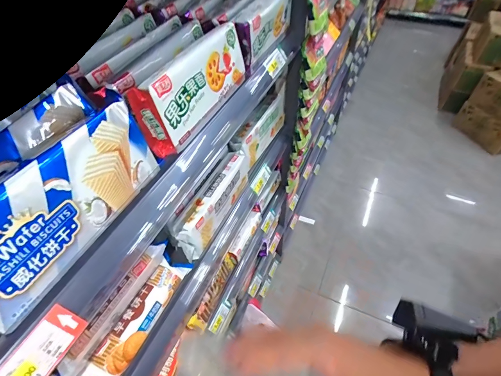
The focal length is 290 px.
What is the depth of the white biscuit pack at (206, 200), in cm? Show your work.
Endpoints: (244, 153), (181, 247)
Actual size ~ 23.8 cm
Size in pixels = sqrt((244 - 181)**2 + (247 - 153)**2) = 113 px
Distance from the camera = focal length * actual size / size in pixels = 290 * 23.8 / 113 = 61.1 cm
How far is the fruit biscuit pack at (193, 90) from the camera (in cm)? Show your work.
Endpoints: (140, 129), (242, 54)
Actual size ~ 18.6 cm
Size in pixels = sqrt((242 - 140)**2 + (129 - 54)**2) = 127 px
Distance from the camera = focal length * actual size / size in pixels = 290 * 18.6 / 127 = 42.5 cm
